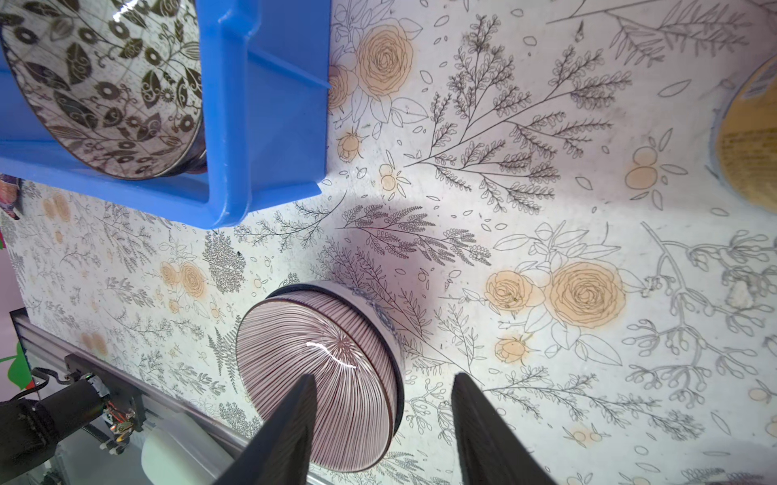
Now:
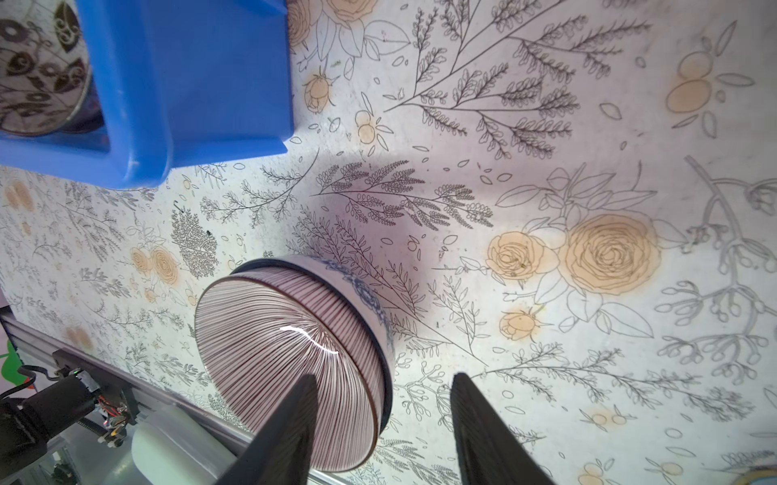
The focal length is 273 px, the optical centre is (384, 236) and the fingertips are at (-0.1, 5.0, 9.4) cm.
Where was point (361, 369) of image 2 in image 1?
[382, 381]
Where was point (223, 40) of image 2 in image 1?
[285, 114]
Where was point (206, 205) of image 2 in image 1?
[239, 230]
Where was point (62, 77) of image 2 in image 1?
[143, 128]
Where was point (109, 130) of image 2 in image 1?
[210, 187]
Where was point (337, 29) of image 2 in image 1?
[369, 100]
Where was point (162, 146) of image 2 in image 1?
[245, 199]
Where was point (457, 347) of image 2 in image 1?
[457, 367]
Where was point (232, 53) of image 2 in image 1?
[290, 122]
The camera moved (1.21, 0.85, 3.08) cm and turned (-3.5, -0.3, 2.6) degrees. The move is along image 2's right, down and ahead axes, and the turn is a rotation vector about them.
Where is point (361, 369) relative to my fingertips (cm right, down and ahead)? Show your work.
Match in image 1: (382, 381)
Lens distortion: small
Without the rotation = (382, 381) rotated by (3.5, 0.3, -2.6) degrees = (389, 360)
Parallax in x = 389 - 361 = 28 px
Pixels from centre = 389 - 384 = 5 px
Depth = (focal length * move right - pixels from centre * move ahead) / parallax = (273 * 1.21 - 5 * 3.08) / 28 = (330.33 - 15.4) / 28 = 314.93 / 28 = 11.2 cm
Right of the camera ~ -0.9 cm
Down from the camera ~ 5.1 cm
Offset = (right, down, depth) - fingertips = (-0.9, 5.1, 11.2) - (-0.1, 5.0, 9.4) = (-0.8, 0.1, 1.8) cm
Between the fingers? no
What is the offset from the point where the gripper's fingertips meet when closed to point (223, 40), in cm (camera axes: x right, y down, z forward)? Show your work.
Match in image 1: (285, 114)
Lens distortion: small
Without the rotation = (285, 114) rotated by (3.5, 0.3, -2.6) degrees = (278, 98)
Parallax in y = 98 - 40 = 58 px
Pixels from centre = 98 - 236 = -138 px
Depth = (focal length * move down - pixels from centre * move ahead) / parallax = (273 * 0.85 - (-138) * 3.08) / 58 = (232.05 - (-425.04)) / 58 = 657.09 / 58 = 11.3 cm
Right of the camera ~ -6.7 cm
Down from the camera ~ -7.6 cm
Offset = (right, down, depth) - fingertips = (-6.7, -7.6, 11.3) - (-0.1, 5.0, 9.4) = (-6.6, -12.6, 1.9) cm
Between the fingers? no
